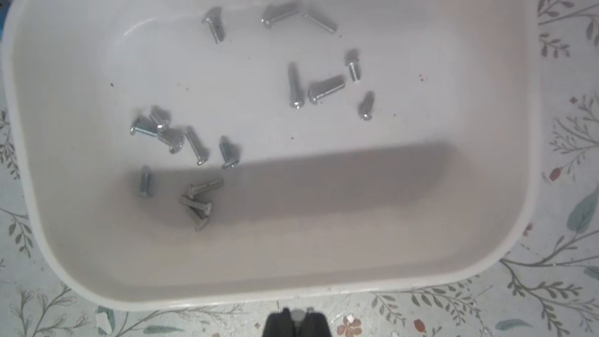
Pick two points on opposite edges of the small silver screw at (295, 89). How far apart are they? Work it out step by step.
True span ≈ 2.7 cm
Endpoints: (293, 63), (298, 108)
Span in the image = √((298 - 293)² + (108 - 63)²) = 45 px
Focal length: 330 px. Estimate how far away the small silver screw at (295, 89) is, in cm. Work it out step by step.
Depth = focal length × true span / span in the image = 330 × 2.7 / 45 = 19.8 cm
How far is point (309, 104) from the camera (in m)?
0.214
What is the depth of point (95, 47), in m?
0.204
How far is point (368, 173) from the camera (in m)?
0.217
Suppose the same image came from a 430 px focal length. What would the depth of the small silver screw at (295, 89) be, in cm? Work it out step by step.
Depth = focal length × true span / span in the image = 430 × 2.7 / 45 = 25.8 cm
